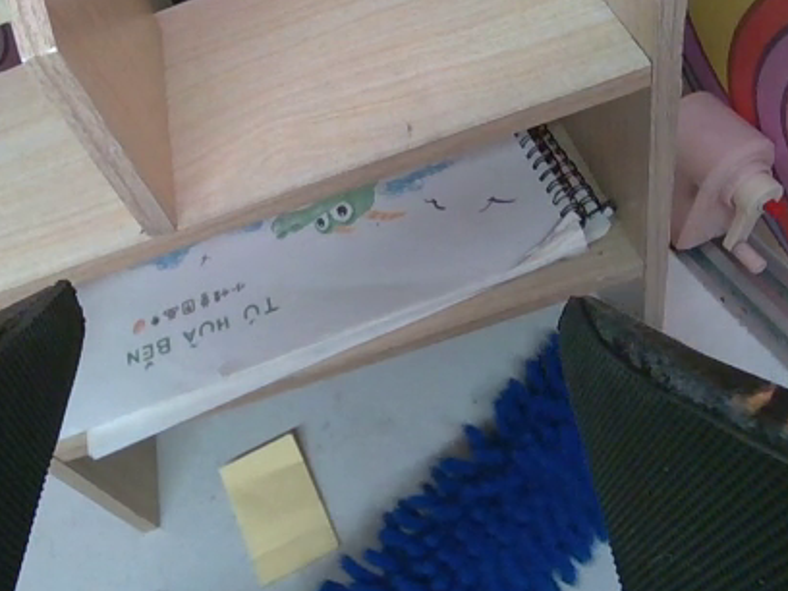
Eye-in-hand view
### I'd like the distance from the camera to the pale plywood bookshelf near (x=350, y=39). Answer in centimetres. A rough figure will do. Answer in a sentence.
The pale plywood bookshelf near (x=350, y=39) has a depth from the camera of 32 centimetres.

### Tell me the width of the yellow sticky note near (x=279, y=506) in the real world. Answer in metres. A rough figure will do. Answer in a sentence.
For the yellow sticky note near (x=279, y=506), the width is 0.05 metres.

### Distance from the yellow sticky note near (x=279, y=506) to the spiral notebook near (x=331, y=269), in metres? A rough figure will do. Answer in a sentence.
The distance separating the spiral notebook near (x=331, y=269) and the yellow sticky note near (x=279, y=506) is roughly 0.17 metres.

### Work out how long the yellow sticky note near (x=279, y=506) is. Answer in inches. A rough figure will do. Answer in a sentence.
The estimate for the length of the yellow sticky note near (x=279, y=506) is 3 inches.

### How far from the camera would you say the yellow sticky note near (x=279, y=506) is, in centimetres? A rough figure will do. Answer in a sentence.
The estimated depth of the yellow sticky note near (x=279, y=506) from the camera is 46 centimetres.

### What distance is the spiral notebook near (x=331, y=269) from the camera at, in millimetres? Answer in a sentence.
In camera coordinates, the spiral notebook near (x=331, y=269) has a depth of 391 millimetres.

